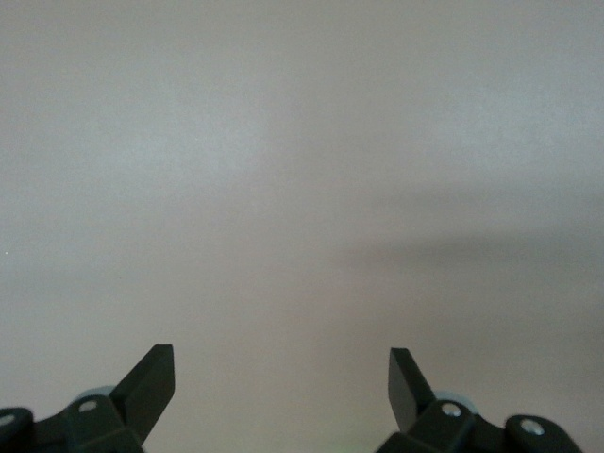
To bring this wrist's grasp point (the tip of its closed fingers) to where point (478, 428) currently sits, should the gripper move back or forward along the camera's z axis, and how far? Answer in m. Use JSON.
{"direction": "back", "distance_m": 0.063}

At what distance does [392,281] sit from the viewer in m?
0.614

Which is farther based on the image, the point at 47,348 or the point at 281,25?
the point at 47,348

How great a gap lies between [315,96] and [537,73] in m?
0.344

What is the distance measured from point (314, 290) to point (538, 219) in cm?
38.5

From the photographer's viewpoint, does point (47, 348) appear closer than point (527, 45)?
No

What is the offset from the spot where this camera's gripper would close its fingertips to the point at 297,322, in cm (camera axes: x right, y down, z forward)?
(-0.2, 9.5, 46.3)

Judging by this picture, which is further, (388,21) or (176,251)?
(176,251)

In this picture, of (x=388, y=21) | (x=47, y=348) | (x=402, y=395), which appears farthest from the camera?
(x=47, y=348)

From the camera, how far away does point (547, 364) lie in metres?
0.630

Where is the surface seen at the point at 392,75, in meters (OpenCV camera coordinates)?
(0.135, -0.240, 0.565)

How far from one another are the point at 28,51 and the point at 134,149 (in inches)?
8.56

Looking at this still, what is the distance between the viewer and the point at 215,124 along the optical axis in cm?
58.0

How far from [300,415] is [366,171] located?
446mm

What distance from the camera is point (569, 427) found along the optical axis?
645 millimetres

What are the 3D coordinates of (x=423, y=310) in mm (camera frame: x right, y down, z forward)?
(201, 137, 620)

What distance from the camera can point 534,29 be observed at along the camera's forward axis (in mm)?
551

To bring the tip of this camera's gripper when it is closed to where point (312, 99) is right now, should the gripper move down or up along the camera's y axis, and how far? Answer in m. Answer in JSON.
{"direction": "up", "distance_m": 0.268}

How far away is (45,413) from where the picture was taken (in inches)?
26.09

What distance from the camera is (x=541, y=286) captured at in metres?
0.610

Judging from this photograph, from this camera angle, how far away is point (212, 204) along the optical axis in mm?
600

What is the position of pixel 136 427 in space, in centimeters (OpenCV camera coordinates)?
(-5.7, 6.6, 12.2)

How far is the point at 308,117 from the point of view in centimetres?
57.6

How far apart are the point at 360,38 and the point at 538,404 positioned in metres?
0.690

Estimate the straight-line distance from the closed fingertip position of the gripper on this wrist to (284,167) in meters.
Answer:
0.455

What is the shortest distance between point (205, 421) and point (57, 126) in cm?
56.4

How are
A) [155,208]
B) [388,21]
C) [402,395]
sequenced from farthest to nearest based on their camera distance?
[155,208] → [388,21] → [402,395]
